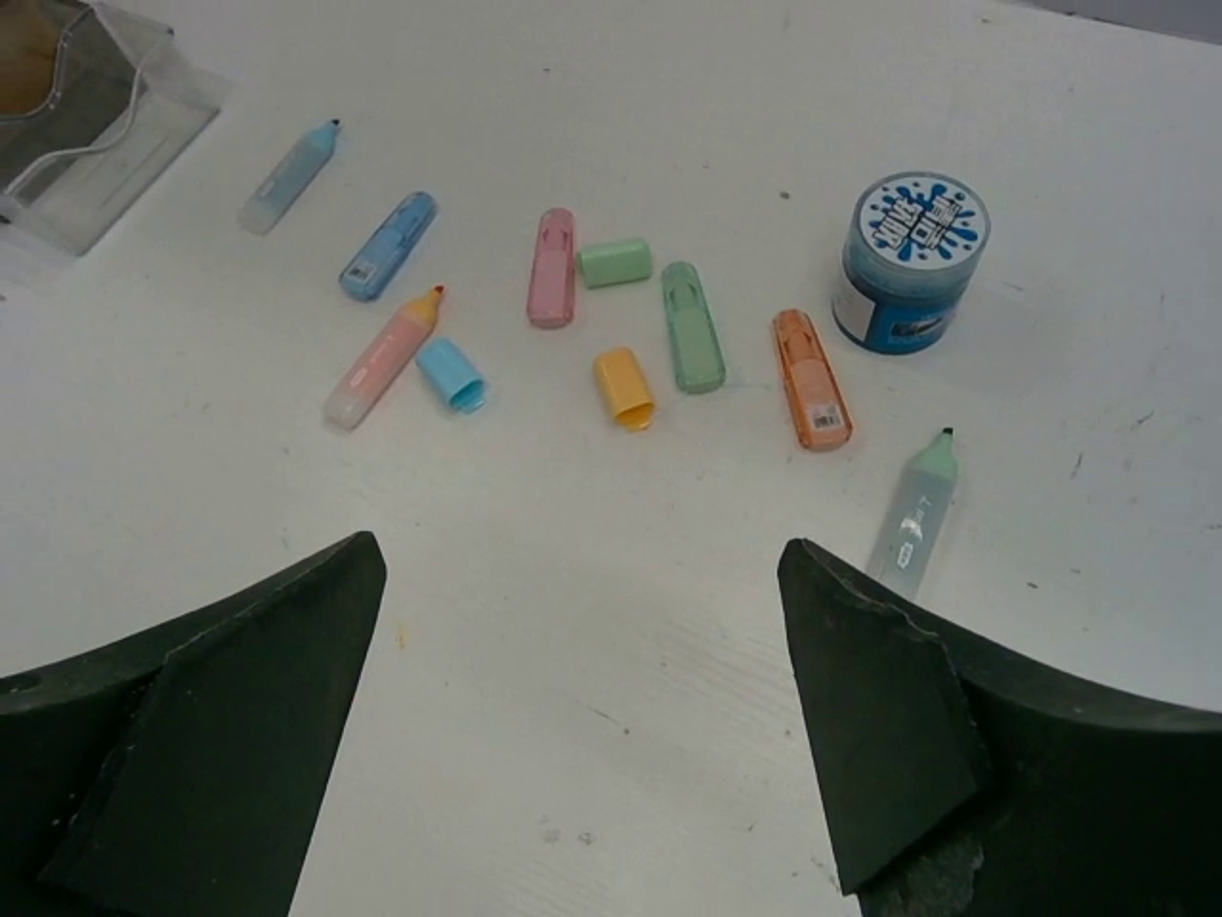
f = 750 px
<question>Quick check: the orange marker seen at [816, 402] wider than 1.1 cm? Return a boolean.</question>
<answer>True</answer>
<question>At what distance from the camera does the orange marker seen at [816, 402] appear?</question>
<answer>39 cm from the camera.</answer>
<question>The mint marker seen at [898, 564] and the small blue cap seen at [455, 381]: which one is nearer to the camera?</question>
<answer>The mint marker is the nearer one.</answer>
